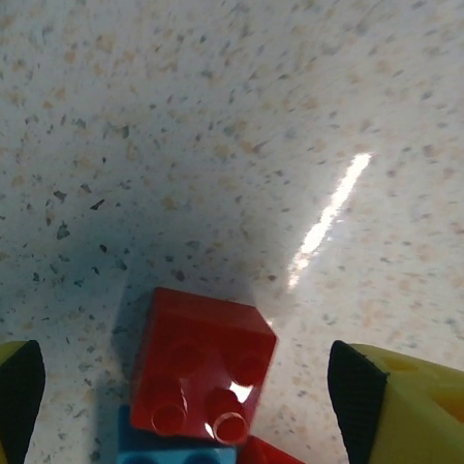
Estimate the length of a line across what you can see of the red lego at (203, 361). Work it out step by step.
True span: about 3.5 cm
Edge pixels: (189, 435), (216, 300)
Span in the image = sqrt((216 - 189)^2 + (435 - 300)^2) = 138 px
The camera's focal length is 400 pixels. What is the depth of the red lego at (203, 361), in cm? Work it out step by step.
Depth = focal length * true span / span in the image = 400 * 3.5 / 138 = 10.1 cm
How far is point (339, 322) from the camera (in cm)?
12.4
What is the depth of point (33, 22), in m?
0.099
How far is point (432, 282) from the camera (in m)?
0.125
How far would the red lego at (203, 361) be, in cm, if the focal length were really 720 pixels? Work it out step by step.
Depth = focal length * true span / span in the image = 720 * 3.5 / 138 = 18.3 cm
